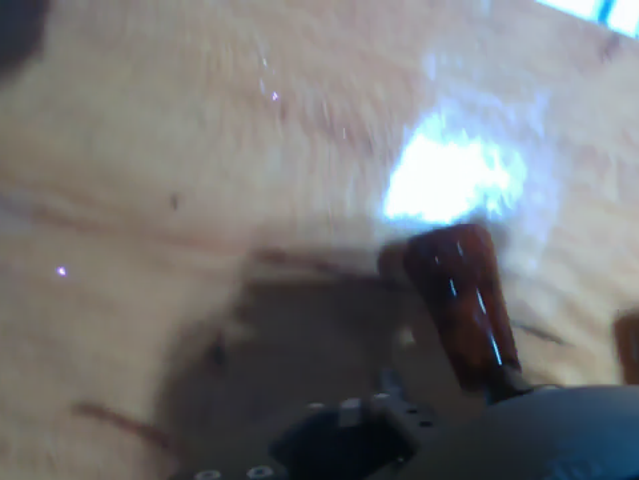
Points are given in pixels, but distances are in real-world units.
Prompt: Work out how far the spot at column 485, row 320 is from the spot at column 289, row 242.
Response: 5.1 inches

Prompt: From where the camera is, is the spot at column 485, row 320 the more distant one compared to the spot at column 503, row 172? Write 1 for yes and 0 for no.
Response: 0

Prompt: What depth would a depth sensor at the camera report for the spot at column 173, row 342?
Response: 13.8 inches

Prompt: what depth is the spot at column 398, row 236 at
Response: 13.3 inches

Prompt: Give the depth of the spot at column 554, row 112 relative to the camera.
Response: 13.0 inches

Prompt: Can you tell how far the spot at column 289, row 242 is from the camera?
Response: 13.5 inches

Prompt: Taking depth into account, what's the distance between the spot at column 554, row 112 and the spot at column 173, row 342?
Response: 9.9 inches

